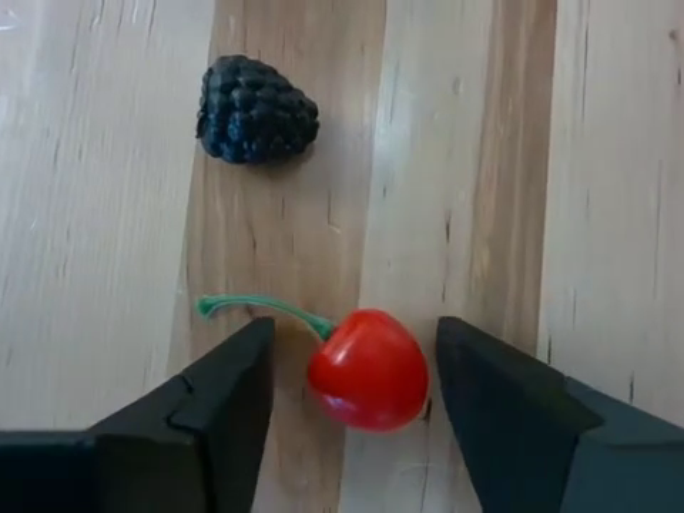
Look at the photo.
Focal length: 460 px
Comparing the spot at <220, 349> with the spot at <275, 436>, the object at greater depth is the spot at <275, 436>.
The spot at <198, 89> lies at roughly 11 cm from the camera.
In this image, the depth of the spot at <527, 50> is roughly 12 cm.
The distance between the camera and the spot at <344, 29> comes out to 12 cm.
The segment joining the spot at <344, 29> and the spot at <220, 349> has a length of 9 cm.
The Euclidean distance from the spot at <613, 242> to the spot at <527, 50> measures 5 cm.
